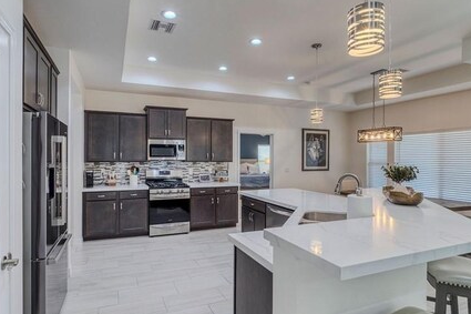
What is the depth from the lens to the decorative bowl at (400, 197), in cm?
239.6
